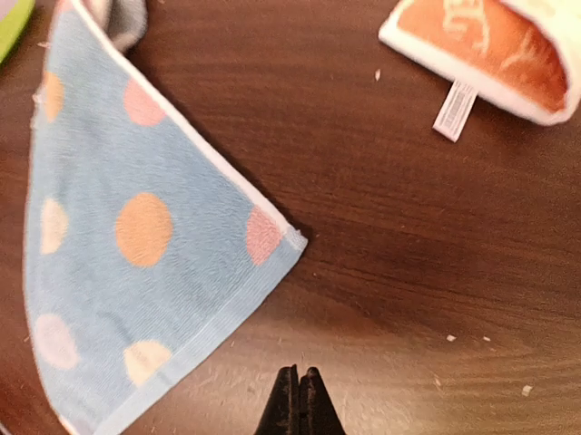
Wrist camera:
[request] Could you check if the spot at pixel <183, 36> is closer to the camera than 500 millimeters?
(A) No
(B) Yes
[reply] B
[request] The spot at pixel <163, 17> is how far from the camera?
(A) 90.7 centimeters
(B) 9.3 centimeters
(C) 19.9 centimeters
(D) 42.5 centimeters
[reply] C
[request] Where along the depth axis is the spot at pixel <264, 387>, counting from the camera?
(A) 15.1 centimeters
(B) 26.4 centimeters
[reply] A
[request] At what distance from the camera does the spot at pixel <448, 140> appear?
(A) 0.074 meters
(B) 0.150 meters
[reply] B
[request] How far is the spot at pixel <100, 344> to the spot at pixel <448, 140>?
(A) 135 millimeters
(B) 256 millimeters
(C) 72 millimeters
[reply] B
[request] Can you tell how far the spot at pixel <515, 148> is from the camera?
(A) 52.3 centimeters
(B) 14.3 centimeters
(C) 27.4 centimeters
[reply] B
